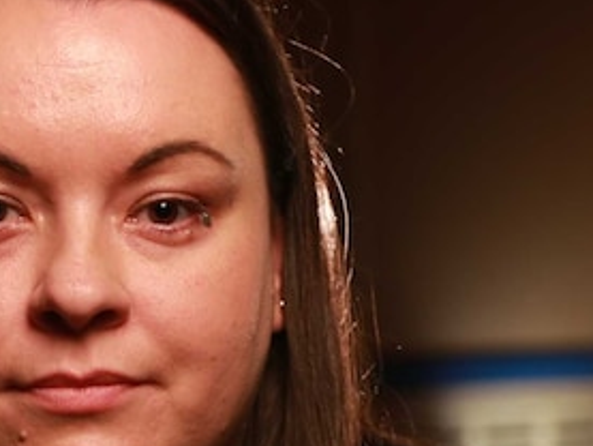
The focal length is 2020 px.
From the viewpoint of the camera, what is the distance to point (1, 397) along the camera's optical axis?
1.30 metres

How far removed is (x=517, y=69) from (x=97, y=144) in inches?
215

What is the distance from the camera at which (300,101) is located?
145 cm

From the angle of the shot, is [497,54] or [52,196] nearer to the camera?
[52,196]

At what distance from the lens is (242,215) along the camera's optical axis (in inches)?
54.3

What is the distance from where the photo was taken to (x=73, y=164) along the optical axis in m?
1.32

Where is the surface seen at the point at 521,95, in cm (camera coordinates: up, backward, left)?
(41, -670, -72)

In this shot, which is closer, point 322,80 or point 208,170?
point 208,170

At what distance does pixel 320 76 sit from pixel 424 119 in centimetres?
73

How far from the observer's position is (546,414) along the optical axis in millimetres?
6734

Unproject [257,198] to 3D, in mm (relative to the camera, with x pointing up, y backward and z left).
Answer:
(17, -1408, 27)

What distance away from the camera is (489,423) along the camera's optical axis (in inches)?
258

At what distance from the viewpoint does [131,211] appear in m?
1.33

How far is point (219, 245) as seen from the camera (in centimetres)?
136

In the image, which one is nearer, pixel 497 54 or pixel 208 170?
pixel 208 170

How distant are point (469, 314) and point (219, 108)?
5200 millimetres

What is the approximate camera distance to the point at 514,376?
6.64 meters

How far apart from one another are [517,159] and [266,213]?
5.32 m

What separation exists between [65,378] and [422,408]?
202 inches

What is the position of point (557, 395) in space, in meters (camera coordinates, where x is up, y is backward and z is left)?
(-0.57, -6.75, -0.85)

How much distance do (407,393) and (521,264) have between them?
2.10 feet
